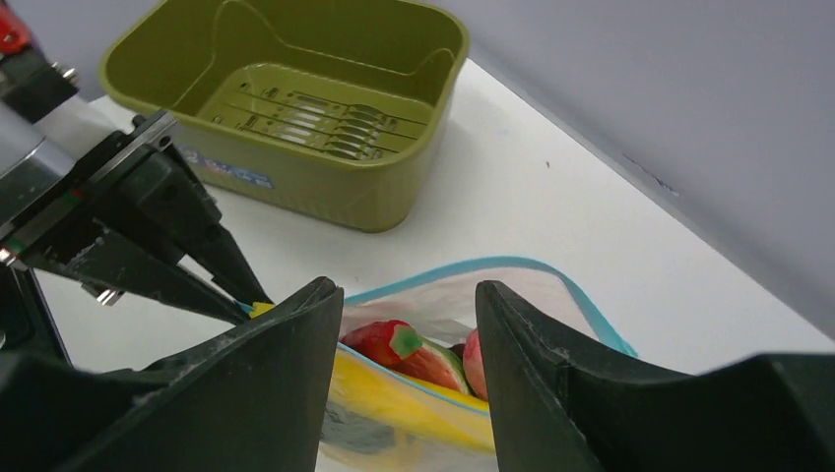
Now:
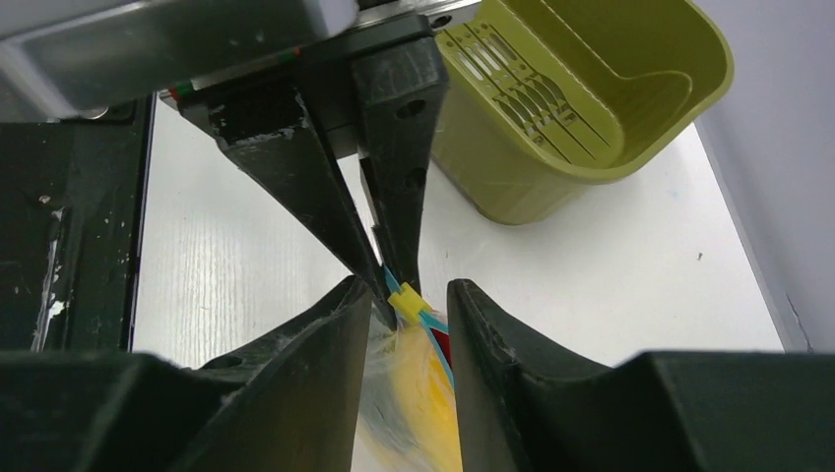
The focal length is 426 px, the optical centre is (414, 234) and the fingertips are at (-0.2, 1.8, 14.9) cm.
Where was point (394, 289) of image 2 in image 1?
[249, 311]
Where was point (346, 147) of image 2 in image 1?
[162, 237]
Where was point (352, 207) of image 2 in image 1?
[183, 272]
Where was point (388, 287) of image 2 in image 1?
[246, 312]
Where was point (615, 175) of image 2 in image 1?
[427, 140]
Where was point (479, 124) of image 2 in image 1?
[306, 169]
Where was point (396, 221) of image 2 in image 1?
[220, 266]
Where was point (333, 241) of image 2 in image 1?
[186, 302]
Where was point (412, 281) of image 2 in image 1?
[261, 299]
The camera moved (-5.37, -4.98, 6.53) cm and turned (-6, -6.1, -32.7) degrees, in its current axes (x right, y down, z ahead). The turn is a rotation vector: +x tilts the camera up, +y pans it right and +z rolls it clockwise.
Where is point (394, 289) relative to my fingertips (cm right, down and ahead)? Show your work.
In image 1: (249, 311)
Lens distortion: small
Corrected for the turn = (249, 311) rotated by (6, 6.1, 32.7) degrees = (295, 181)
Shift in y = 181 - 289 = -108 px
Pixels from centre = 181 - 234 = -53 px
Depth = (focal length · move down - pixels from centre · move ahead) / shift = (426 · (-4.98) - (-53) · 6.53) / (-108) = (-2121.48 - (-346.09)) / (-108) = -1775.39 / (-108) = 16.4 cm
Right of the camera = (x - centre x) · depth / focal length = (394 - 414) · 16.4 / 426 = -0.8 cm
Down from the camera = (y - centre y) · depth / focal length = (289 - 234) · 16.4 / 426 = 2.1 cm
From the fingertips = (right, down, depth) - fingertips = (-0.8, 2.1, 16.4) - (-0.2, 1.8, 14.9) = (-0.6, 0.3, 1.5) cm
Between the fingers? maybe
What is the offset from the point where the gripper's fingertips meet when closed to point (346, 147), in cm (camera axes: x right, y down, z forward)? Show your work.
In image 1: (162, 237)
Lens distortion: small
Corrected for the turn = (162, 237) rotated by (6, 6.1, 32.7) degrees = (262, 75)
Shift in x = 262 - 346 = -84 px
Pixels from centre = 262 - 414 = -152 px
Depth = (focal length · move right - pixels from centre · move ahead) / shift = (426 · (-5.37) - (-152) · 6.53) / (-84) = (-2287.62 - (-992.56)) / (-84) = -1295.06 / (-84) = 15.4 cm
Right of the camera = (x - centre x) · depth / focal length = (346 - 414) · 15.4 / 426 = -2.5 cm
Down from the camera = (y - centre y) · depth / focal length = (147 - 234) · 15.4 / 426 = -3.1 cm
From the fingertips = (right, down, depth) - fingertips = (-2.5, -3.1, 15.4) - (-0.2, 1.8, 14.9) = (-2.3, -4.9, 0.5) cm
Between the fingers? no
